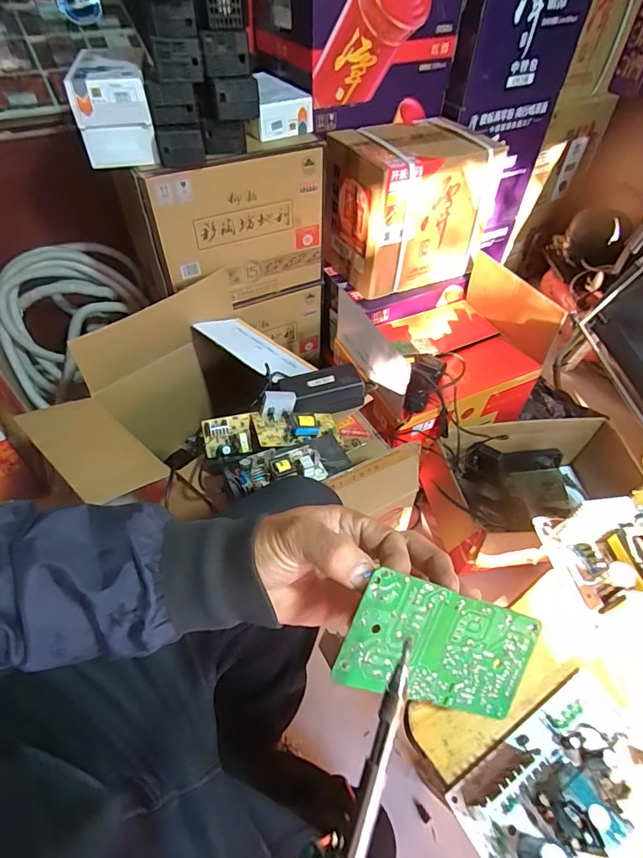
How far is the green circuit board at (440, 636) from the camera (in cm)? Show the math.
Endpoints: (351, 622), (522, 679)
Real size ≈ 11.1 cm
Size in the image = √((522 − 351)² + (679 − 622)²) = 180 px
Focal length ≈ 450 px
Depth = focal length × real size / size in the image = 450 × 11.1 / 180 = 27.8 cm
